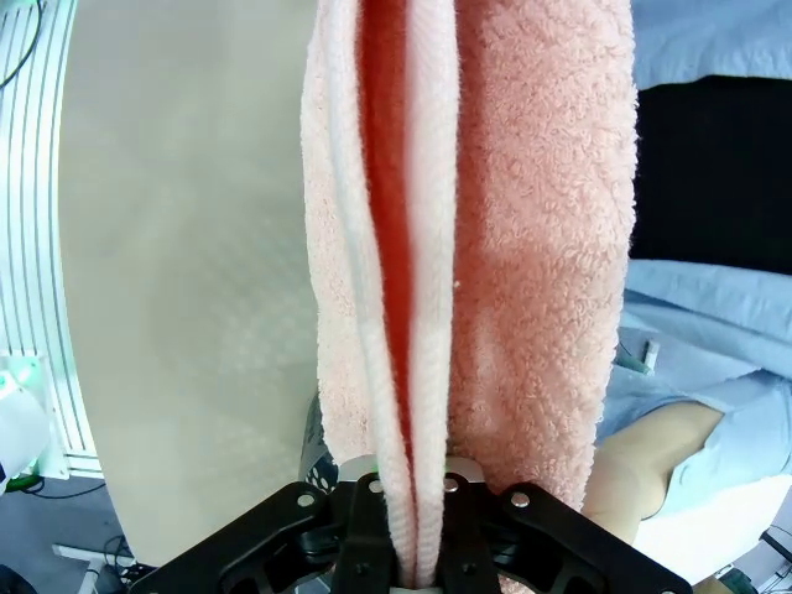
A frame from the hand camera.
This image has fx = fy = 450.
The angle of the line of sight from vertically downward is 18 degrees.
